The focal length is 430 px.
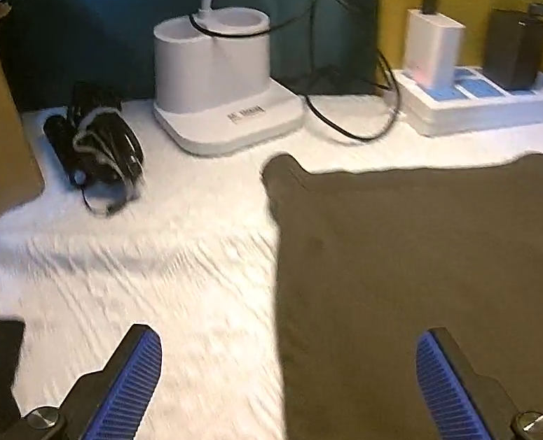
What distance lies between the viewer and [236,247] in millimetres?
222

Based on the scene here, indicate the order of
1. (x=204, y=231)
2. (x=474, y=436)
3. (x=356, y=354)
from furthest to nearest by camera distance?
(x=204, y=231) > (x=356, y=354) > (x=474, y=436)

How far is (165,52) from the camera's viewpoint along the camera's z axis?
27.4cm

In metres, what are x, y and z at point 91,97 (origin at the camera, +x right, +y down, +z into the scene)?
(-0.142, -0.096, 0.307)

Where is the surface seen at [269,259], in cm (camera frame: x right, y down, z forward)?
(-0.1, 2.0, 21.7)

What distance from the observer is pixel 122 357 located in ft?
0.316

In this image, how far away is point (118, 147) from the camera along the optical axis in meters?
0.253

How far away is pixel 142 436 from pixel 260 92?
0.259 meters

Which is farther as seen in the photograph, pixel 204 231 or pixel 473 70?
pixel 473 70

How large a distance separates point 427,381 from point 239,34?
9.36 inches

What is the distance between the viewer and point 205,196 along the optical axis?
0.837 ft

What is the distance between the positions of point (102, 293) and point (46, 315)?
0.032 m

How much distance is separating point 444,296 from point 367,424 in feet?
0.244

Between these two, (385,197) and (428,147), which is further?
(428,147)

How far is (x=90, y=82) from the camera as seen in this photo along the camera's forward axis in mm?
318

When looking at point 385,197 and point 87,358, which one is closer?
point 87,358

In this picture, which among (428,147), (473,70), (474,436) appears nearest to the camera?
(474,436)

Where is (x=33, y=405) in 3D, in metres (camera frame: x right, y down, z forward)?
(-0.105, 0.081, 0.155)

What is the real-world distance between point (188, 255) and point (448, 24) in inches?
9.72

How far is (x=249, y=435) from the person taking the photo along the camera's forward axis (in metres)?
0.152

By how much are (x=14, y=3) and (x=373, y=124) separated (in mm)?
293

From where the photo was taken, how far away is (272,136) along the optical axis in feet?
0.976

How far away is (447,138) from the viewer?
1.000ft
